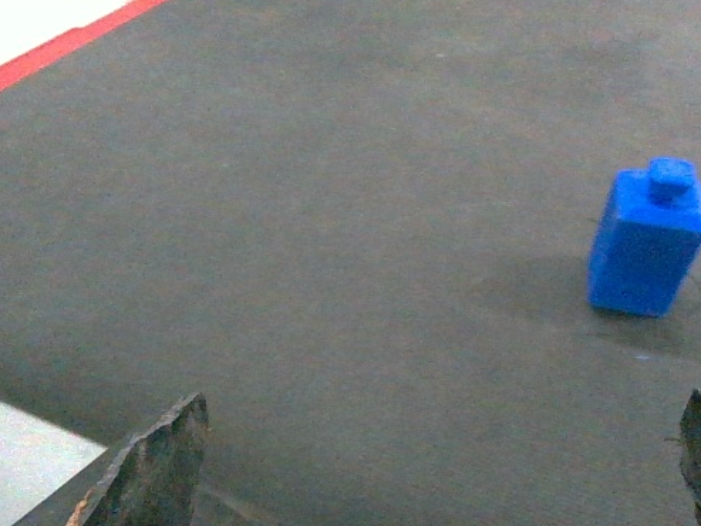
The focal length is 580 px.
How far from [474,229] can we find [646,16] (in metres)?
0.469

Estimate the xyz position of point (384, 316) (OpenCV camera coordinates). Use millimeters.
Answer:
(21, 32, 345)

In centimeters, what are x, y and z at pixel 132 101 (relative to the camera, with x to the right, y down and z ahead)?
(-20.4, -15.2, 56.5)

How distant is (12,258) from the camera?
0.410 metres

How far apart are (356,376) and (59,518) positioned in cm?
25.1

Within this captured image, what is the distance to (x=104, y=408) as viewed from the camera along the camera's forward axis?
0.322m

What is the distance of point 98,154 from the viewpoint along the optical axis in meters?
0.499

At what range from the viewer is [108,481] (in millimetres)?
74

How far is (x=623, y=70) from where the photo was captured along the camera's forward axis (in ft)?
1.871

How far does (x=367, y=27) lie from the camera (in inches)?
26.50

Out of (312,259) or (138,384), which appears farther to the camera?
(312,259)

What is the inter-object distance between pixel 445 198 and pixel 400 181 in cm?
4.0

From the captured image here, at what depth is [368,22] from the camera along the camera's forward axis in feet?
2.244

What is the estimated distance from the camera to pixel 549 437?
280 mm

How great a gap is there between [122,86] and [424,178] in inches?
13.07

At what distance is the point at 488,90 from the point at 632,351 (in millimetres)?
321

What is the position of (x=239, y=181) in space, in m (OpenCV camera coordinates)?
(-0.085, -0.063, 0.458)

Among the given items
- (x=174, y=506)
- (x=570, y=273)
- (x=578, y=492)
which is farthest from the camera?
(x=570, y=273)

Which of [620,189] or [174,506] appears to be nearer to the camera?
[174,506]

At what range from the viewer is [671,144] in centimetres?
46.5

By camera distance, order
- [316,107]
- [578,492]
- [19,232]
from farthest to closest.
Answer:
[316,107] > [19,232] > [578,492]

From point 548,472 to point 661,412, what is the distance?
7.2 centimetres

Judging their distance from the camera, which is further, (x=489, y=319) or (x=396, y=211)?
(x=396, y=211)
